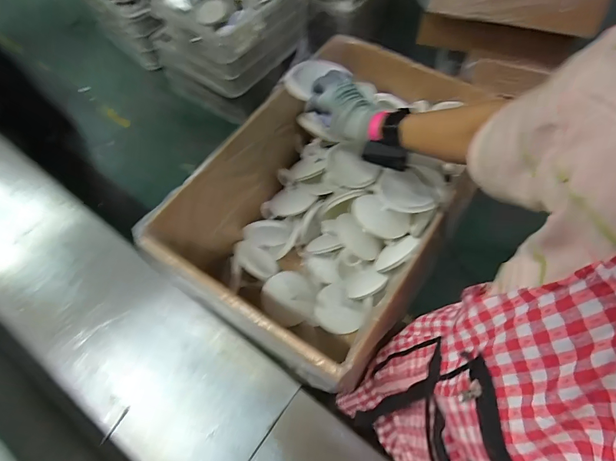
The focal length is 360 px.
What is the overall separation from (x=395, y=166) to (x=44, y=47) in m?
2.157

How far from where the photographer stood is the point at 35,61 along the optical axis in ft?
6.159

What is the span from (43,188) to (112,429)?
52.7cm

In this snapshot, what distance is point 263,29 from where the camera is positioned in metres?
1.398

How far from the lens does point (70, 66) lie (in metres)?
1.918

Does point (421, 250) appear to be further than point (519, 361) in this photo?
Yes

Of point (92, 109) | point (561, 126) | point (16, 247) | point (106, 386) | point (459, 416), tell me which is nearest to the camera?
point (561, 126)

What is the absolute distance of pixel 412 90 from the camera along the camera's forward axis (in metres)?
0.796

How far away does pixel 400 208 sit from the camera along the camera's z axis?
2.122 ft

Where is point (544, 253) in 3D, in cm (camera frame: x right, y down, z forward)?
(16.1, 1.6, 24.5)

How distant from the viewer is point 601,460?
20.0 cm

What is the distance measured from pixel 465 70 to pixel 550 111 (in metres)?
1.384

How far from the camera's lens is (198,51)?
1329 mm

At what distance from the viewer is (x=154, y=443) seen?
22.69 inches

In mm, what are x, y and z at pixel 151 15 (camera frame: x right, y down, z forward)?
(-679, -931, 1553)

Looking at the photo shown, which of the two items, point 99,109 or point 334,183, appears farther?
point 99,109

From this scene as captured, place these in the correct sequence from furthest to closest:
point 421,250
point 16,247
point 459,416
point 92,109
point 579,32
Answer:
point 92,109
point 579,32
point 16,247
point 421,250
point 459,416

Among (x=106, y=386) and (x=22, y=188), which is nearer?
(x=106, y=386)

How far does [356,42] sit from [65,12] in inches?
67.53

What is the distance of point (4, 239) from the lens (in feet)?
2.404

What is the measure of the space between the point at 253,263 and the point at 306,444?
41.1 cm

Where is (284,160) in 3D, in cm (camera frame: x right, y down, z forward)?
(-5.6, -16.6, 84.8)

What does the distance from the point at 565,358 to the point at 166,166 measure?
1591mm
